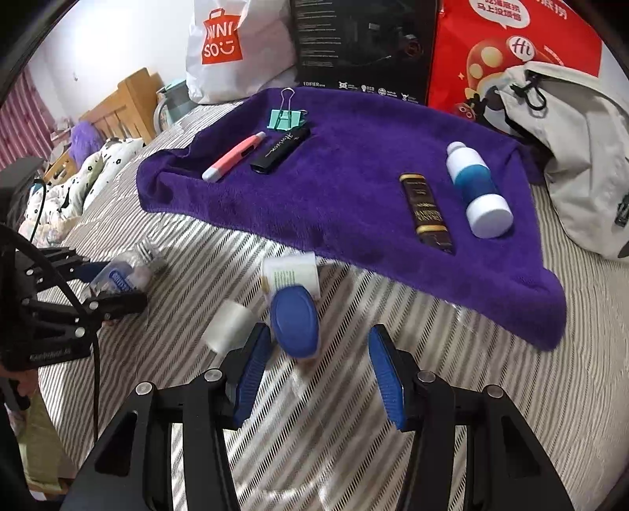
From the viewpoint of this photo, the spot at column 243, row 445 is 0.105m away.
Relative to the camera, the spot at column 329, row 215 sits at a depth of 0.134m.
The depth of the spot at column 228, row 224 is 0.179m.
